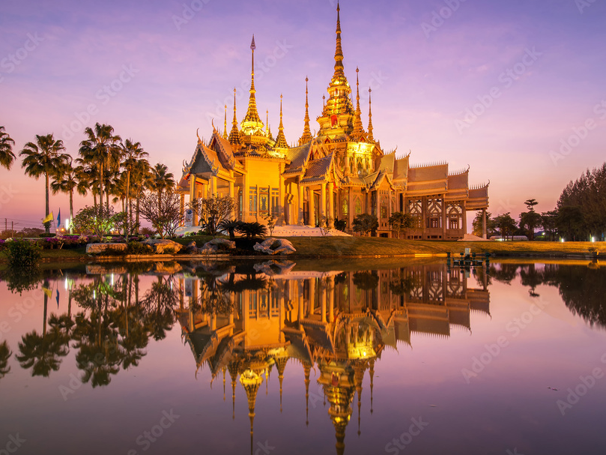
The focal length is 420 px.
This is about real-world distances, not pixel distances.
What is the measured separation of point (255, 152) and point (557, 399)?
36833 millimetres

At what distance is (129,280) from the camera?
47.2ft

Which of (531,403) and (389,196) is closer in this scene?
(531,403)

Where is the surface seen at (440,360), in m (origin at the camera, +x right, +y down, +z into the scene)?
(1.73, 1.68, 5.34)

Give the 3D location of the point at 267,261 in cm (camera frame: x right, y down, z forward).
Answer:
(-237, 221, 2765)

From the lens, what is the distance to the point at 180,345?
19.3 feet

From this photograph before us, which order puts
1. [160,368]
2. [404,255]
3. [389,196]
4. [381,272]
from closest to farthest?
[160,368]
[381,272]
[404,255]
[389,196]

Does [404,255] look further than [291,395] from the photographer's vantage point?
Yes

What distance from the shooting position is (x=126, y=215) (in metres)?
35.1

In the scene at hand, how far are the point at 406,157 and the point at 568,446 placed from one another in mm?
52680

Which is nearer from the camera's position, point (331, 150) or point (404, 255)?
point (404, 255)

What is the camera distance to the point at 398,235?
2010 inches

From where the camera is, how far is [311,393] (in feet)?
13.4

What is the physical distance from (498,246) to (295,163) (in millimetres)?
21268

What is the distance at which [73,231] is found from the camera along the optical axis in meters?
40.4

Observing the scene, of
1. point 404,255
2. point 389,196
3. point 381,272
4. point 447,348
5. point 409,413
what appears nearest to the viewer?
point 409,413

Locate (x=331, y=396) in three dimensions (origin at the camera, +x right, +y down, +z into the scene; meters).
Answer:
(0.27, 1.63, 4.06)

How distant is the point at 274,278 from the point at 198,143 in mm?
24674

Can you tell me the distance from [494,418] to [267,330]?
3.96 metres

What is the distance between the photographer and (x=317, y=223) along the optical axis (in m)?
42.3

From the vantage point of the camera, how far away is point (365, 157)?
5295 cm

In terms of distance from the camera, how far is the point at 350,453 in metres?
2.99

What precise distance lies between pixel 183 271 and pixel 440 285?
35.7 feet
